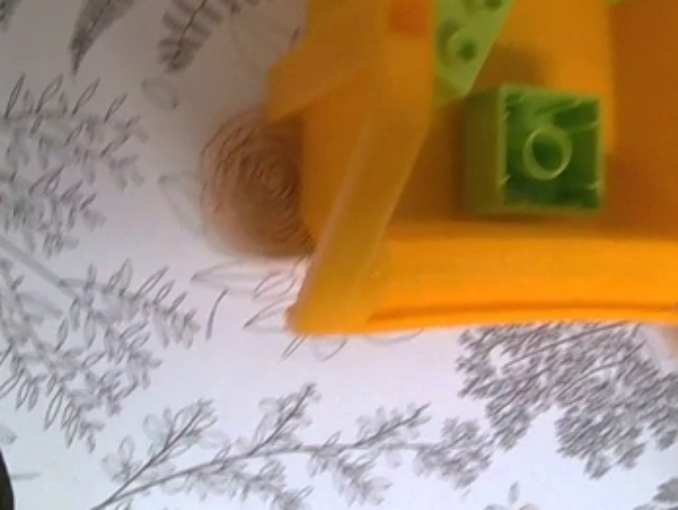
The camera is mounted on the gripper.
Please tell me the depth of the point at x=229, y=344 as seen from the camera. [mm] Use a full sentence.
The distance from the camera to the point at x=229, y=344 is 189 mm.
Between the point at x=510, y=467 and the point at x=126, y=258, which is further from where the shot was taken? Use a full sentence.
Measured from the camera, the farther of the point at x=126, y=258 and the point at x=510, y=467 is the point at x=510, y=467.
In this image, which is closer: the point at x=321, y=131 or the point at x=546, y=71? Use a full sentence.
Of the point at x=321, y=131 and the point at x=546, y=71, the lower depth value goes to the point at x=321, y=131.
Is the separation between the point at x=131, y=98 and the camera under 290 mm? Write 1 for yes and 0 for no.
1
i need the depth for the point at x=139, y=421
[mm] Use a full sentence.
The point at x=139, y=421 has a depth from the camera of 181 mm.
